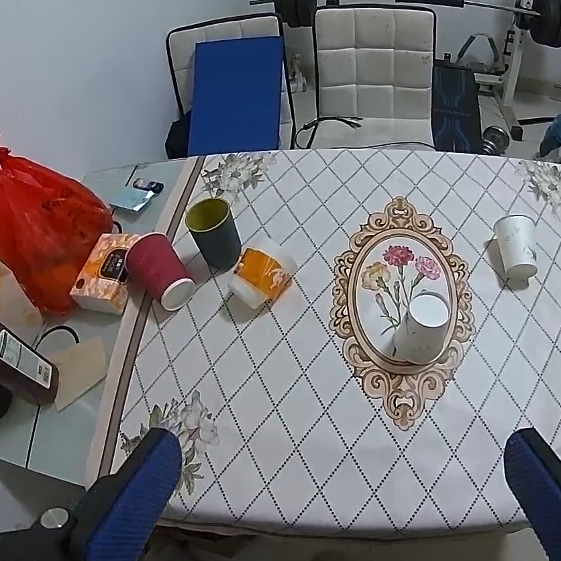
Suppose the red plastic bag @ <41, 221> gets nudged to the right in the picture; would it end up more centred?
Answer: yes
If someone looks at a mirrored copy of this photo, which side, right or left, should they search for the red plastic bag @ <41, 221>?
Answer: right
